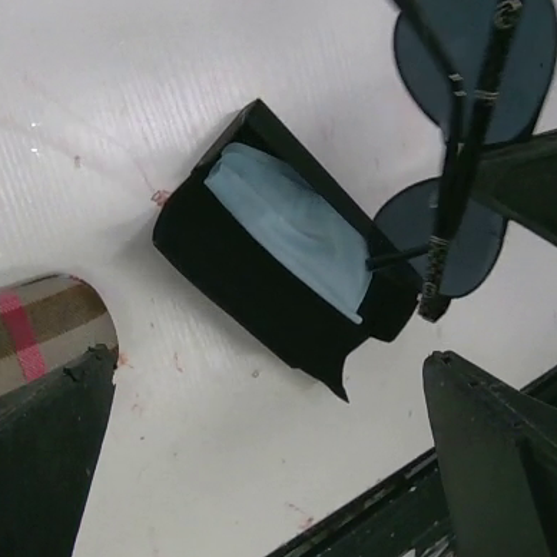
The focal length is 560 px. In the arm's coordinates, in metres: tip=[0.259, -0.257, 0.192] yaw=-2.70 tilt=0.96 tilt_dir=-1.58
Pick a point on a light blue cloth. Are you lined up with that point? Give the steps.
Light blue cloth: at (259, 189)
Spot straight below the gripper: (108, 314)
Gap right in the image ≈ 0.084 m
Gap up in the image ≈ 0.070 m
Image right, in the arm's axes = (cos(yaw), sin(yaw)) = (cos(-2.70), sin(-2.70)) = (-0.904, -0.427)
Image up, in the arm's axes = (-sin(yaw), cos(yaw)) = (0.427, -0.904)
Move = gap right × image right + gap up × image up = 0.084 × (-0.904, -0.427) + 0.070 × (0.427, -0.904) = (-0.046, -0.099) m
Goal = tip + move = (0.259, -0.257) + (-0.046, -0.099) = (0.213, -0.356) m
Distance to move = √((-0.046)² + (-0.099)²) = 0.109 m
Lined up (within 0.02 m)? 0.109 ≥ 0.02, so no
